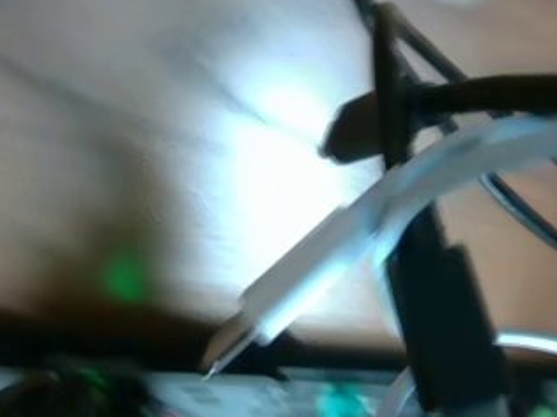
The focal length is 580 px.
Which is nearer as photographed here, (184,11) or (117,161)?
(184,11)

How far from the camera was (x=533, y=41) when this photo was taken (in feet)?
0.71

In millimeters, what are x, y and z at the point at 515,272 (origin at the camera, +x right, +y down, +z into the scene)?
(129, 35, 300)

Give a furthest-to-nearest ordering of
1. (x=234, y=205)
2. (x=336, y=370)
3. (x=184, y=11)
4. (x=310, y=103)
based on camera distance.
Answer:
(x=336, y=370), (x=234, y=205), (x=310, y=103), (x=184, y=11)

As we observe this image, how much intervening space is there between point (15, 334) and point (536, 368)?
0.31 metres

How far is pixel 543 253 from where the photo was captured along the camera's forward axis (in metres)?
0.29

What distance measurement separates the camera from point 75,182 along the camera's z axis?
26.5cm

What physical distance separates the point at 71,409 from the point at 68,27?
167 mm

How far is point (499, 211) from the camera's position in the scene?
27.3 centimetres

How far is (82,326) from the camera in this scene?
0.33 meters

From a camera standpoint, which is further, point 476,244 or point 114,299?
point 114,299

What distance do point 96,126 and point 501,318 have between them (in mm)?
240

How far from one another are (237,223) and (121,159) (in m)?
0.06

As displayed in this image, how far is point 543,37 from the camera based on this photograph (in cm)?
21.6

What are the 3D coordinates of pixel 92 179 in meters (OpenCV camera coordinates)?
(-0.080, -0.013, 0.264)

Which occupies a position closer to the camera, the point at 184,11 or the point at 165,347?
the point at 184,11

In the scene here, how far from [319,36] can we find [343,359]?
7.78 inches

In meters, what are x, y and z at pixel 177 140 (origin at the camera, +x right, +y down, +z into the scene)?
(-0.041, -0.029, 0.250)

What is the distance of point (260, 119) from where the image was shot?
24.2 cm

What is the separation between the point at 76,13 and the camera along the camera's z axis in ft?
0.71

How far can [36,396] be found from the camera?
0.286ft

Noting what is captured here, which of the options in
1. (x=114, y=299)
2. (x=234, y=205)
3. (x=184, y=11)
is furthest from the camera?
(x=114, y=299)

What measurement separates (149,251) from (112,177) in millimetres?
46
